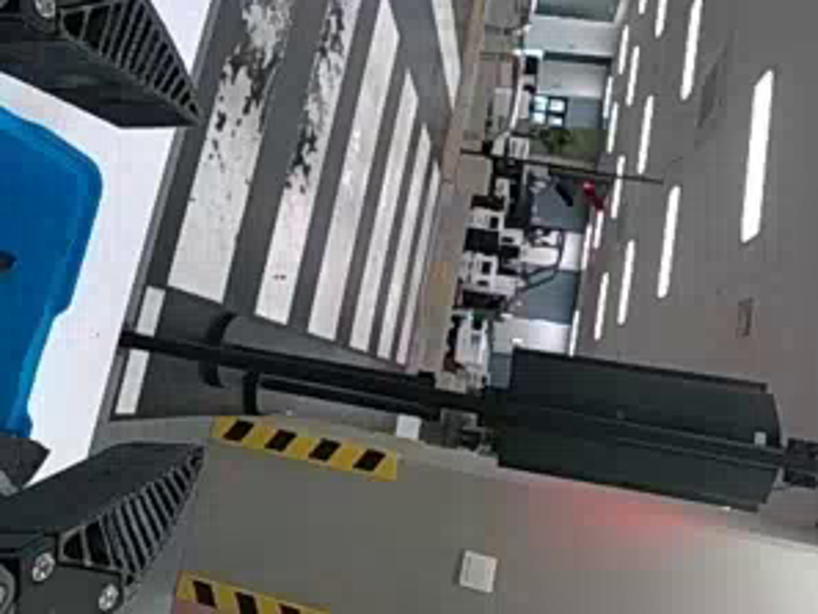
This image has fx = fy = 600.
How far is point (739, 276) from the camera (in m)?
4.478
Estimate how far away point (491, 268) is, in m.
10.035
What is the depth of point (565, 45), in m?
10.446
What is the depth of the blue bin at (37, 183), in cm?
43.0
